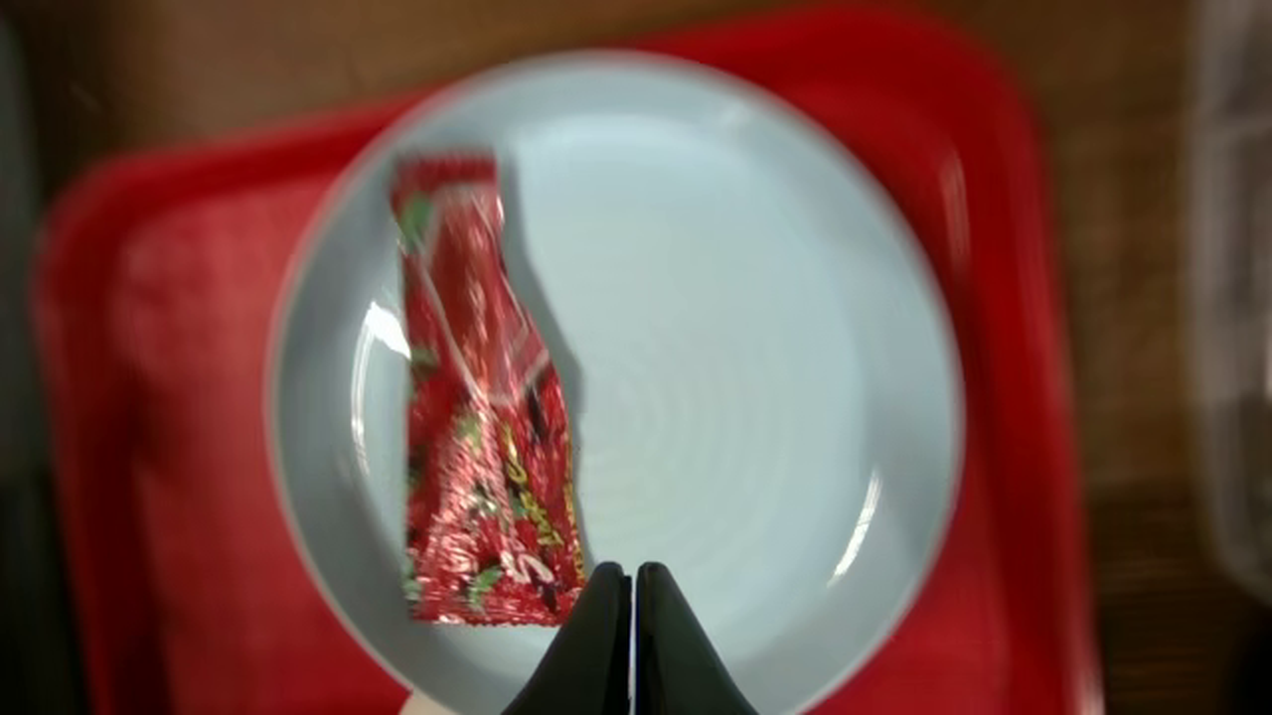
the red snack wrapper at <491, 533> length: 135 millimeters
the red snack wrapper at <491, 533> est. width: 43 millimeters
